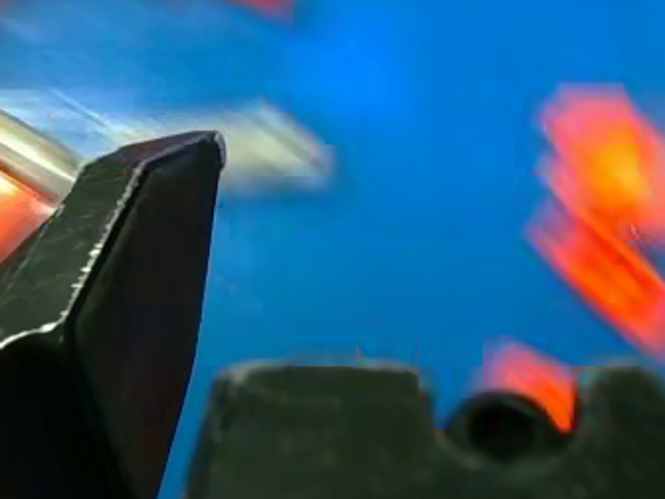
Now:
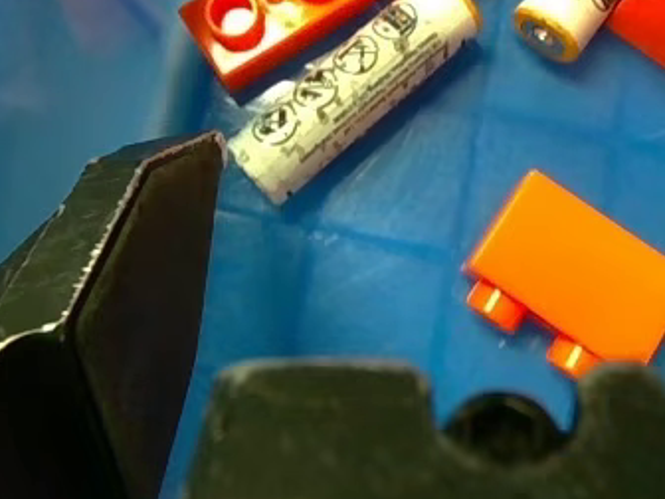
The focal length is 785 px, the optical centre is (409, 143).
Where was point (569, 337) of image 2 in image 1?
hidden
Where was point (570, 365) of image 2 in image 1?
hidden
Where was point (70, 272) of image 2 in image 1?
on the gripper
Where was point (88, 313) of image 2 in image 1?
on the gripper
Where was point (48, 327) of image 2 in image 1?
on the gripper
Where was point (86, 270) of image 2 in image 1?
on the gripper
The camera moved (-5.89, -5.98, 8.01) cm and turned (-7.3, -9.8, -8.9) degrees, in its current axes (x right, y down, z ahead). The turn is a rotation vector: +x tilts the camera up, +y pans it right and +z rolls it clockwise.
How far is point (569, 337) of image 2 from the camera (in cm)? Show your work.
In image 1: hidden, so can't triangulate
Depth by eye ≈ 11.8 cm
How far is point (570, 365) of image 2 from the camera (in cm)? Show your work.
In image 1: hidden, so can't triangulate
Depth by eye ≈ 11.8 cm
